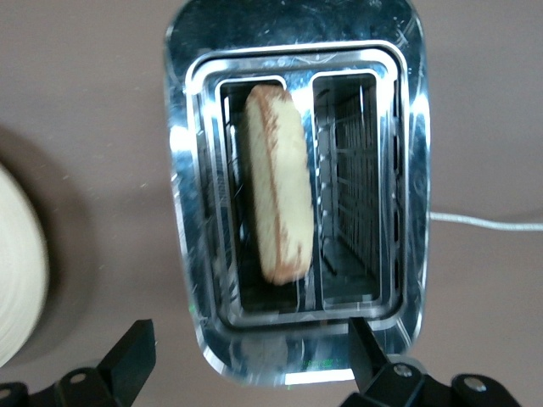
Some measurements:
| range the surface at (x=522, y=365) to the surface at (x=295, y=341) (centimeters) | 38.8 |
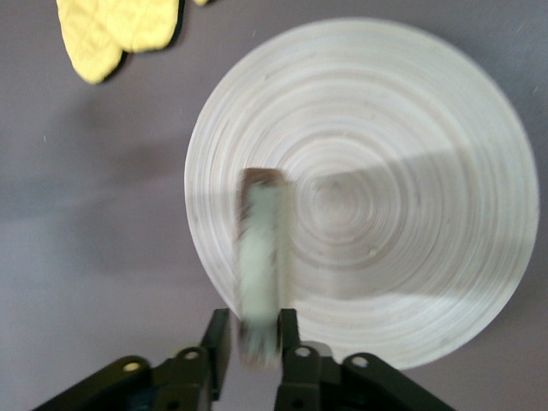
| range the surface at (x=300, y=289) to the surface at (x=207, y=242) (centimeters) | 11.4 |
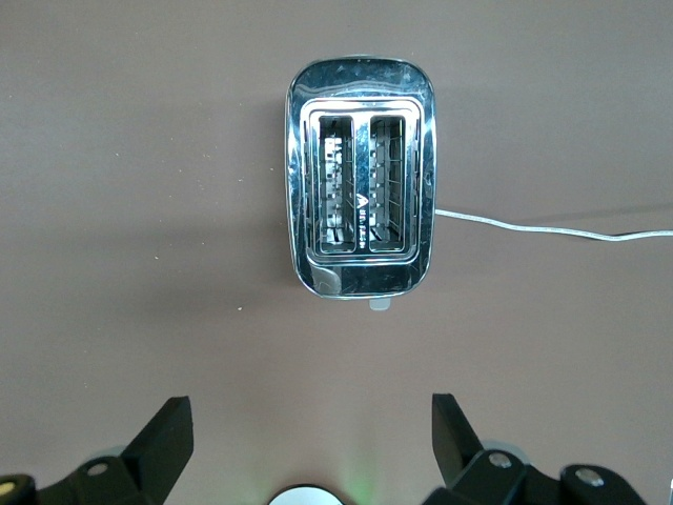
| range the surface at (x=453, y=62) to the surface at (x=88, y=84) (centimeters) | 50.2 |
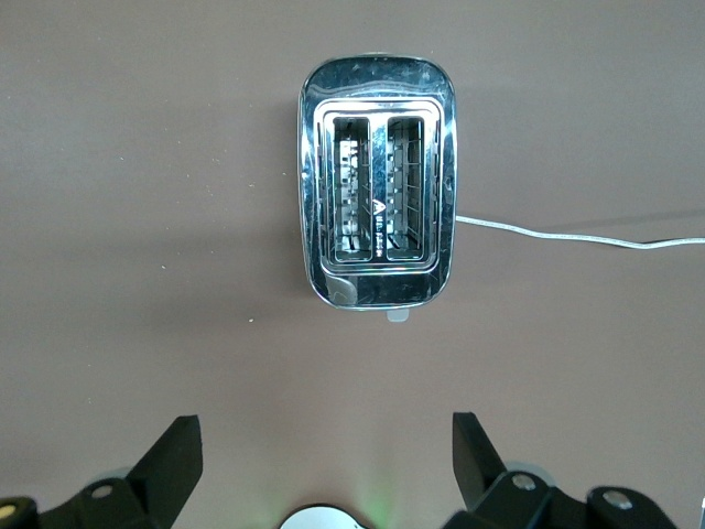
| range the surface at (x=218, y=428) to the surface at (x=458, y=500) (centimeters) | 41.3 |
